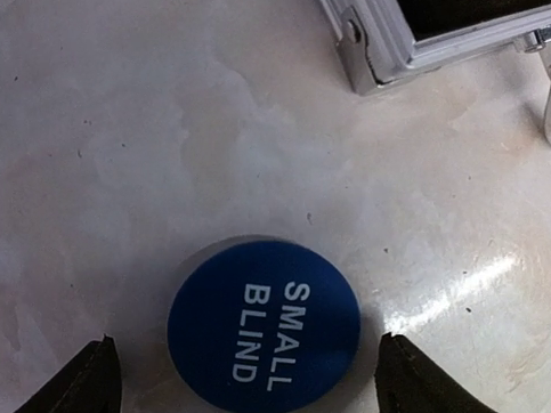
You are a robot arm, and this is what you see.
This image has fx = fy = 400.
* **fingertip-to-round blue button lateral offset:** right by 0.4 centimeters
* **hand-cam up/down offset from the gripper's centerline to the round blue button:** up by 1.0 centimeters
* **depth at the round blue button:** 9.4 centimeters
